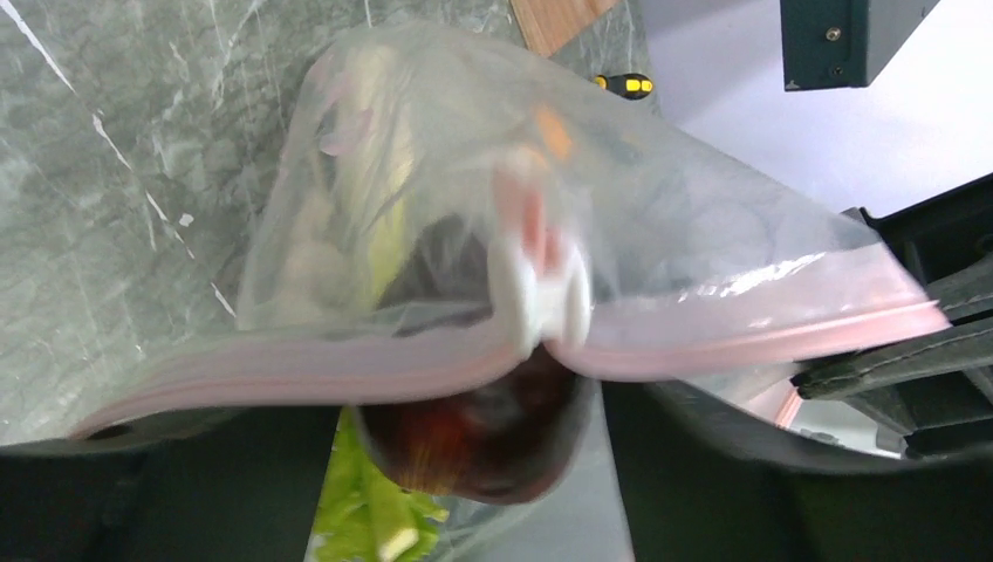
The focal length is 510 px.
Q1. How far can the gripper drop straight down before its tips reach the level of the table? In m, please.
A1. 0.212 meters

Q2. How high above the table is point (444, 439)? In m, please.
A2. 0.236 meters

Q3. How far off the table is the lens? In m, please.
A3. 0.317 meters

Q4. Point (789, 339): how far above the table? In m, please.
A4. 0.299 meters

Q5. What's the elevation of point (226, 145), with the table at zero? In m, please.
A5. 0.000 meters

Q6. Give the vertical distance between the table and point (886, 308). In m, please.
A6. 0.309 meters

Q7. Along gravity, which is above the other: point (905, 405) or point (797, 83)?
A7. point (905, 405)

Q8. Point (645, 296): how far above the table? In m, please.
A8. 0.282 meters

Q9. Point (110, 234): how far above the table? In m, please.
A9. 0.000 meters

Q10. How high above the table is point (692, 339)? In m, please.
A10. 0.289 meters

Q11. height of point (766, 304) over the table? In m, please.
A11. 0.295 meters

